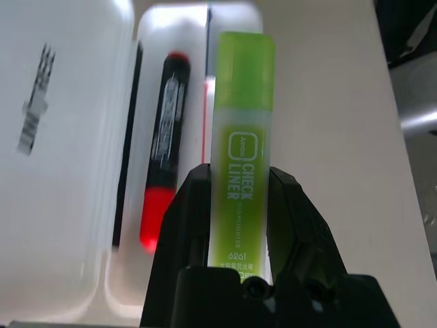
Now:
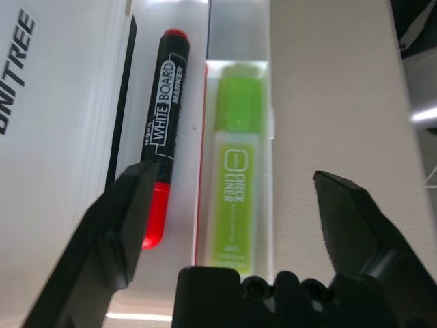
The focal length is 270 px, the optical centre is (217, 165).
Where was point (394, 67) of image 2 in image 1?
[382, 75]
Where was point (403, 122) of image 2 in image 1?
[394, 125]
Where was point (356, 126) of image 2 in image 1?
[347, 132]
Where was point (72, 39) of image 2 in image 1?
[86, 66]
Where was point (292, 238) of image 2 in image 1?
hidden
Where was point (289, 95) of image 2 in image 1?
[283, 106]
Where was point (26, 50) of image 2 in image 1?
[48, 79]
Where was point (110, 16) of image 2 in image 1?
[119, 42]
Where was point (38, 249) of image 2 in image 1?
[60, 250]
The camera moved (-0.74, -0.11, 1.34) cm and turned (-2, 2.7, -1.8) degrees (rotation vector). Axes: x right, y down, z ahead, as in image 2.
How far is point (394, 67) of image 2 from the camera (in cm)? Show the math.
Same point in image 1: (382, 75)
Lens distortion: small
With the camera's turn undone = (382, 75) rotated by (2, -2.7, 1.8) degrees = (370, 72)
Disparity in x = 370 - 394 = -24 px
Pixels from centre = 370 - 217 = 153 px
Depth = (focal length * move right - pixels from centre * move ahead) / disparity = (270 * (-0.74) - 153 * 1.34) / (-24) = (-199.8 - 205.02) / (-24) = -404.82 / (-24) = 16.9 cm
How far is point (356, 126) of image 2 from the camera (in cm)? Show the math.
Same point in image 1: (347, 132)
Lens distortion: small
With the camera's turn undone = (347, 132) rotated by (2, -2.7, 1.8) degrees = (333, 127)
Disparity in x = 333 - 356 = -23 px
Pixels from centre = 333 - 217 = 116 px
Depth = (focal length * move right - pixels from centre * move ahead) / disparity = (270 * (-0.74) - 116 * 1.34) / (-23) = (-199.8 - 155.44) / (-23) = -355.24 / (-23) = 15.4 cm
